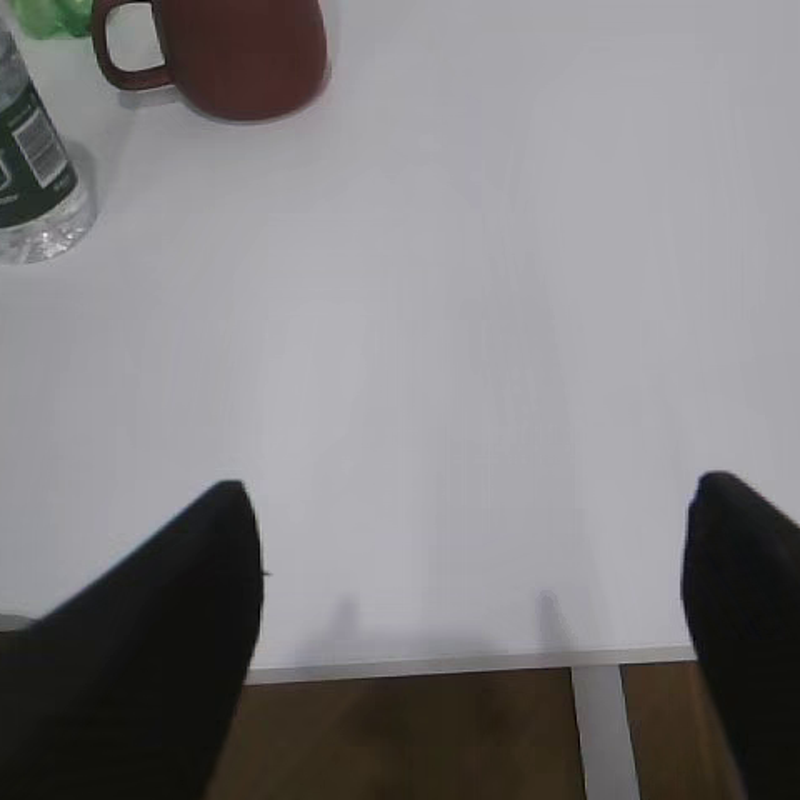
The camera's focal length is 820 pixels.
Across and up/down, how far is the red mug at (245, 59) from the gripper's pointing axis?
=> Left by 10.9cm, up by 4.4cm.
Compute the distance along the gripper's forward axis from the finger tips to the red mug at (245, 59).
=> 34.1cm.
